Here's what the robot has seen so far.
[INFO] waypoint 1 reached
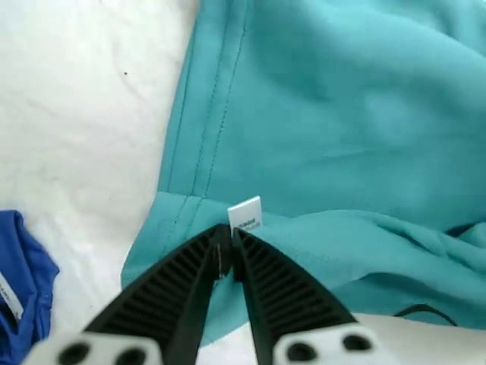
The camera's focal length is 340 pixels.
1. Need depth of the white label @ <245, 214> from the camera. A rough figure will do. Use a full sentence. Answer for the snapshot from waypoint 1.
The white label @ <245, 214> appears at a camera distance of 16 cm.
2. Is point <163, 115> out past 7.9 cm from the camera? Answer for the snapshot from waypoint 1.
Yes.
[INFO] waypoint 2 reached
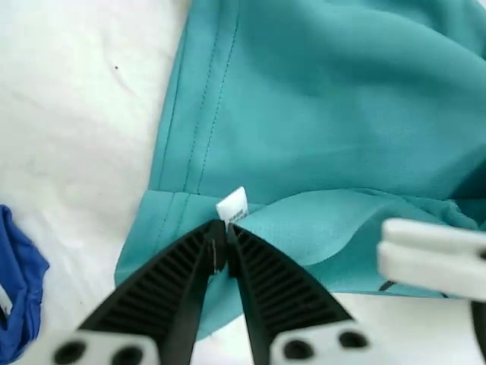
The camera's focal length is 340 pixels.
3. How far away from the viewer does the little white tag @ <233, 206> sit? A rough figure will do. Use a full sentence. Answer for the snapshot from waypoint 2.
In camera coordinates, the little white tag @ <233, 206> has a depth of 16 cm.
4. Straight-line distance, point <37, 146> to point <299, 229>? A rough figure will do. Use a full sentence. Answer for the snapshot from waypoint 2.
Measured in 3D, the distance from point <37, 146> to point <299, 229> is 13 cm.
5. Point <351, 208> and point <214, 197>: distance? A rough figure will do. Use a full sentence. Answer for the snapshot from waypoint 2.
The vector from point <351, 208> to point <214, 197> has a length of 7 cm.
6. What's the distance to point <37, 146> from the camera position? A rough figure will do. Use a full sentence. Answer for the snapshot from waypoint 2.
The z-distance from the camera to point <37, 146> is 17 cm.
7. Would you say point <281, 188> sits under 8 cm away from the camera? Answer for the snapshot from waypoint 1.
No.
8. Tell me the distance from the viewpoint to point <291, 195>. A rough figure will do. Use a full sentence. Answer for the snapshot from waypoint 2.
From where the picture was taken, point <291, 195> is about 17 cm away.
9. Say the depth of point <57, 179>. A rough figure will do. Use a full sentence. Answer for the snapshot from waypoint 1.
The distance from the camera to point <57, 179> is 17 cm.
